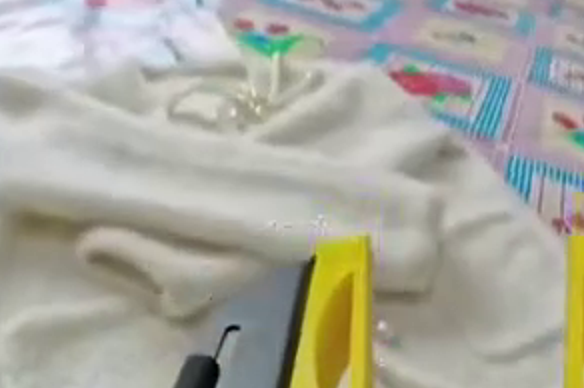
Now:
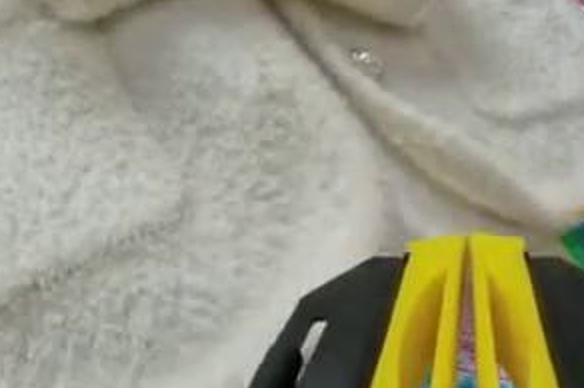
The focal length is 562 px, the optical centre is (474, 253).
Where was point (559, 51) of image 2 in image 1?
[548, 284]
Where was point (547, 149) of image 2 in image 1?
[535, 373]
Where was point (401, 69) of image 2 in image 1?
[412, 329]
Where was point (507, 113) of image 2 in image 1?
[500, 350]
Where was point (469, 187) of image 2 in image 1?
out of view
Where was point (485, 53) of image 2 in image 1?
[482, 301]
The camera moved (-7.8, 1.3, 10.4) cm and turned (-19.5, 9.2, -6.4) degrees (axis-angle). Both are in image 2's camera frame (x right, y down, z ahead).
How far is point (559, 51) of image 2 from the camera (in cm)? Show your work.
Match in image 1: (548, 284)
Lens distortion: too large to triangulate
Estimated depth ≈ 45.1 cm
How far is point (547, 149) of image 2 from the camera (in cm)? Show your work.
Match in image 1: (535, 373)
Lens distortion: small
Without the rotation = (535, 373) rotated by (19.5, -9.2, 6.4) degrees = (441, 180)
Parallax in x = 441 − 547 = -106 px
Pixels from centre = 441 − 474 = -33 px
Depth = (focal length × move right − pixels from centre × move ahead) / parallax = (562 × (-7.8) − (-33) × 10.4) / (-106) = (-4383.6 − (-343.2)) / (-106) = -4040.4 / (-106) = 38.1 cm
